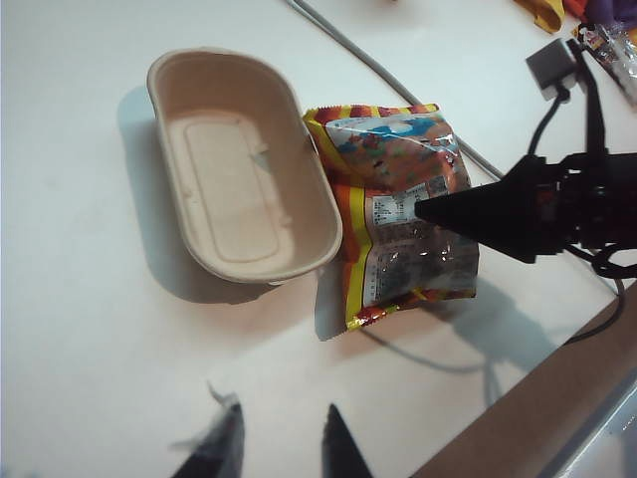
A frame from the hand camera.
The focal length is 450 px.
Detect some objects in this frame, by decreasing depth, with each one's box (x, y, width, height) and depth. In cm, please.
- clear plastic wrapper: [573, 23, 64, 86], 76.0 cm
- beige paper tray: [147, 49, 195, 234], 36.3 cm
- colorful snack bag: [304, 105, 175, 225], 33.9 cm

